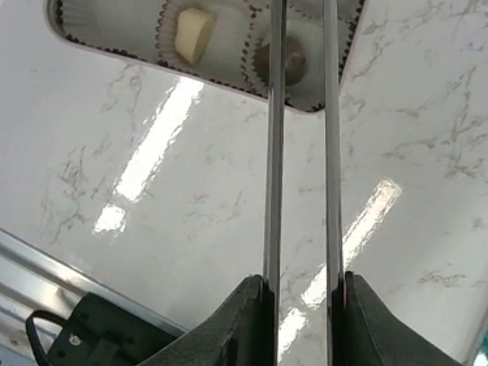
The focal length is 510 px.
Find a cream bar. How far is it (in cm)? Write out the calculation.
Pixel: (193, 34)
Edge pixels: (183, 57), (200, 9)
Span in pixels = √((200 − 183)² + (57 − 9)²) = 51 px
Real span ≈ 3.2 cm
Depth = focal length × real span / span in pixels = 510 × 3.2 / 51 = 32.0 cm
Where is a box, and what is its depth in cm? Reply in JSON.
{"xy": [146, 52], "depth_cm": 32.2}
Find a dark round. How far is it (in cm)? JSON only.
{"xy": [289, 63], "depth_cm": 34.4}
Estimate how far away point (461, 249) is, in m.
0.420
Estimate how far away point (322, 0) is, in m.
0.340
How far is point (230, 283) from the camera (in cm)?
41.3
